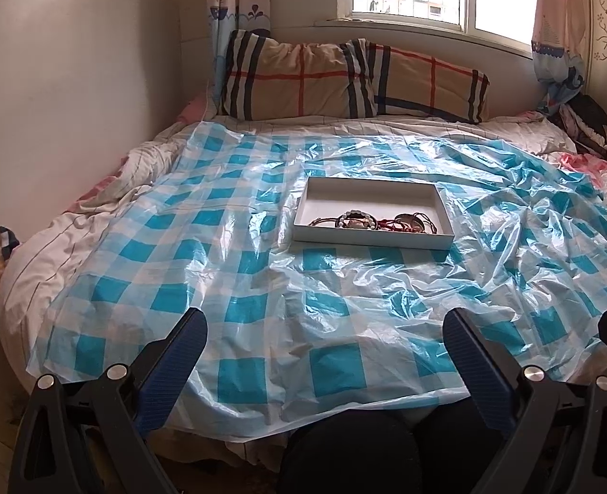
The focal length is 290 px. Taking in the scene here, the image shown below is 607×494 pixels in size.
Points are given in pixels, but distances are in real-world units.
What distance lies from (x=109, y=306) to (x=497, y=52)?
5.683 feet

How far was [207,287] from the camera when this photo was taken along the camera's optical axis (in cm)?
42.0

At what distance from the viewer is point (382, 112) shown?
1.10 metres

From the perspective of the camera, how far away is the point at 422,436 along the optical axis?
0.777 feet

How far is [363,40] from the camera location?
3.308ft

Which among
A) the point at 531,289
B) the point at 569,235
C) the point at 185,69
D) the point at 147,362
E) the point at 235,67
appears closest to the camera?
the point at 147,362

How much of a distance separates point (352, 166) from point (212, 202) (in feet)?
1.33

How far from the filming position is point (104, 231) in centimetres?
50.5

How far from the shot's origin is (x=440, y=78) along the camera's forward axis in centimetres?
101.5

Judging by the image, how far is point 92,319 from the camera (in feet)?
1.09

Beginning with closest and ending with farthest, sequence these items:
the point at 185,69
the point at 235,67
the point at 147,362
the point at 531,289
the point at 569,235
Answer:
the point at 147,362 → the point at 531,289 → the point at 569,235 → the point at 235,67 → the point at 185,69

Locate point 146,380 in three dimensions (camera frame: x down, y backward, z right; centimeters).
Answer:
(4.0, -7.2, -4.7)

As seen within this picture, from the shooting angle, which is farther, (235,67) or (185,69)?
(185,69)

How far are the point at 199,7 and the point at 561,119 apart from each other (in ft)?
6.25

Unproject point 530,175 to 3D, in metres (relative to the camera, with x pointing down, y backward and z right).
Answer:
(-0.204, -0.667, 0.675)

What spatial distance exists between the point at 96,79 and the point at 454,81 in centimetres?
139.8

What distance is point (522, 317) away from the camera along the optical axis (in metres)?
0.31

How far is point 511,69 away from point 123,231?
5.670 feet

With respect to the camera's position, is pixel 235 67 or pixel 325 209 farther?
pixel 235 67

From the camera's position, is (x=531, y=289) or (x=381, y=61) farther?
(x=381, y=61)

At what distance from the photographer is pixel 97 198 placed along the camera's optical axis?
1.860ft

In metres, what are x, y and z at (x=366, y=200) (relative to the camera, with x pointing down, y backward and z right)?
(-0.099, -0.618, 0.135)

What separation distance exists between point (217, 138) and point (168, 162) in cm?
19.0
